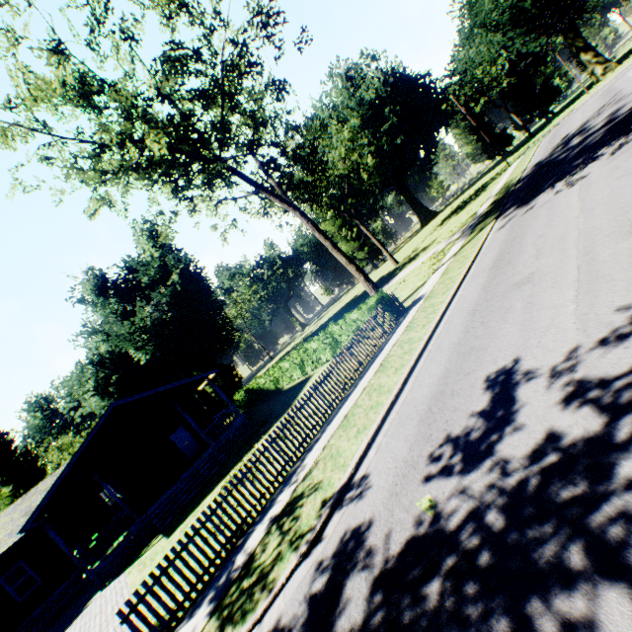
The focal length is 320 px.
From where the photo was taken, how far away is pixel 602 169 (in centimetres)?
1216

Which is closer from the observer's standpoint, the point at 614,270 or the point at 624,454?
the point at 624,454

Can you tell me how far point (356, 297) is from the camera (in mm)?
47438

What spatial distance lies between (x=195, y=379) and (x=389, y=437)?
52.0 ft

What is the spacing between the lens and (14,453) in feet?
152

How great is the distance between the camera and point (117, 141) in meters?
15.6

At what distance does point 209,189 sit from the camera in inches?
909

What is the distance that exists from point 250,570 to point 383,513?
11.6 ft

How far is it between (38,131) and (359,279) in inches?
676

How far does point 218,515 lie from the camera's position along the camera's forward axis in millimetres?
8484

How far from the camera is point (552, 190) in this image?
1521cm

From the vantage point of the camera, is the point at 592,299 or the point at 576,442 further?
the point at 592,299

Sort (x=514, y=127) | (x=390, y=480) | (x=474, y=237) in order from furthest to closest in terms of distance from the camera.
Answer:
(x=514, y=127) → (x=474, y=237) → (x=390, y=480)

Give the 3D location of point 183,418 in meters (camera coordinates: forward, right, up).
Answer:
(23.75, -9.98, -7.68)

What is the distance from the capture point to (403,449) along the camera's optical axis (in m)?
6.50

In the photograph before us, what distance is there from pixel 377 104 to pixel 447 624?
71220 millimetres

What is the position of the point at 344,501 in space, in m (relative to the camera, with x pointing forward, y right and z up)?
(6.54, 0.58, -3.83)

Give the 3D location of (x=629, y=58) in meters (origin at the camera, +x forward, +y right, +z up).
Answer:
(45.75, 45.39, 37.24)

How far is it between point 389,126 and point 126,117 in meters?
53.7

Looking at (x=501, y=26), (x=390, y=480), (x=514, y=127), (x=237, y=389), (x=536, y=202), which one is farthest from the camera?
(x=514, y=127)

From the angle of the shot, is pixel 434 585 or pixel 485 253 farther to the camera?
pixel 485 253

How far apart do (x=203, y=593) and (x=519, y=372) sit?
8.48 meters

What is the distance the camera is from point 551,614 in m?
2.79
